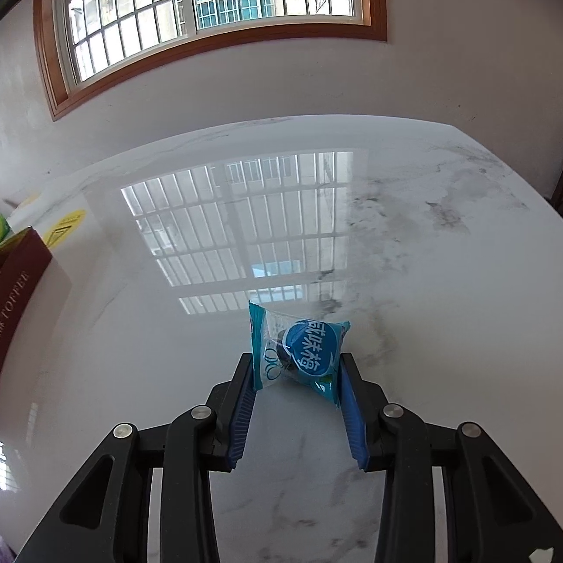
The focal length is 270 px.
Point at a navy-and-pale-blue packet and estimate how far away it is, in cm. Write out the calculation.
Location: (301, 349)
Opposite edges: (252, 346), (339, 362)
Size in pixels = sqrt((339 - 252)**2 + (362 - 346)**2) = 88 px
Actual size ~ 3.9 cm
Distance from the camera = focal length * actual size / size in pixels = 270 * 3.9 / 88 = 12.0 cm
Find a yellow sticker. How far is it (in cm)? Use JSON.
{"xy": [68, 223], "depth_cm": 28.1}
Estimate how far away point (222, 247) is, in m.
0.20
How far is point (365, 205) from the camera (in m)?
0.22
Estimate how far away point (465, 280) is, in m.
0.16
